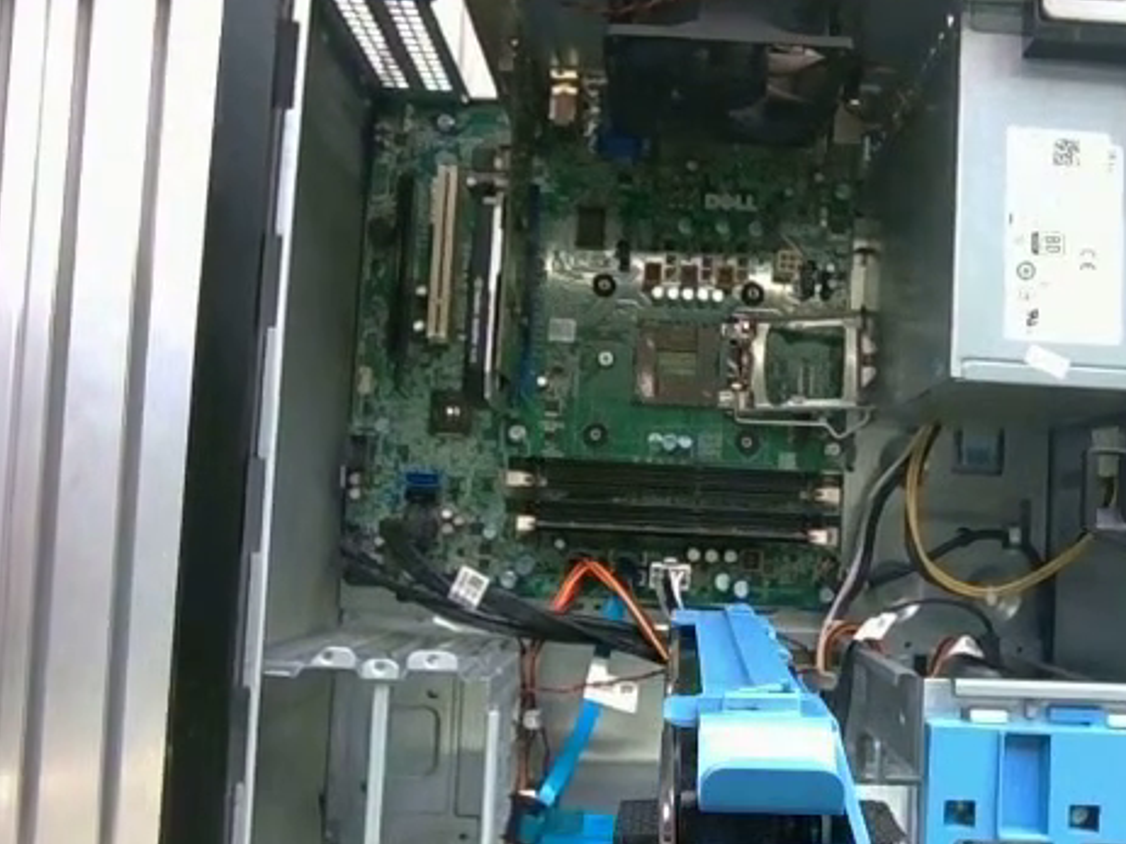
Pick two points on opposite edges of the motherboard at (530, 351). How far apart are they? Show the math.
True span ≈ 24.3 cm
Edge pixels: (357, 335), (849, 383)
Span in pixels = √((849 − 357)² + (383 − 335)²) = 494 px
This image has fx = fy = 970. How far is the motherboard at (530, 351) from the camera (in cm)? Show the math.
Distance = focal length × true span / span in pixels = 970 × 24.3 / 494 = 47.7 cm
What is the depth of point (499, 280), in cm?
40.8
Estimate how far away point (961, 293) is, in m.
0.34
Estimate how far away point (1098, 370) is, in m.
0.34
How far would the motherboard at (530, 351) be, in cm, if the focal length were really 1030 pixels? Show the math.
Distance = focal length × true span / span in pixels = 1030 × 24.3 / 494 = 50.7 cm
